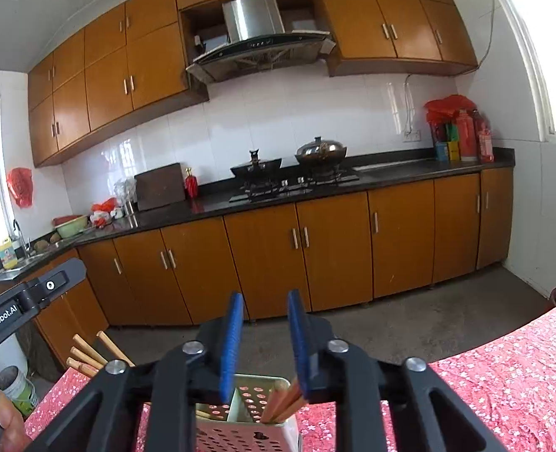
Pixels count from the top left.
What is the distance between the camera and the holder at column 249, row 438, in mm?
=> 200
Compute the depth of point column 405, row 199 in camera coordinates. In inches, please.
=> 49.5
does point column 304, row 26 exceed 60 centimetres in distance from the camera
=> yes
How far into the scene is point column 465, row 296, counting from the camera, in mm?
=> 1267
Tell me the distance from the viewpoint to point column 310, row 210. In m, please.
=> 1.291
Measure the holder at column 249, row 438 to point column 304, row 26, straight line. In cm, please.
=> 214.3
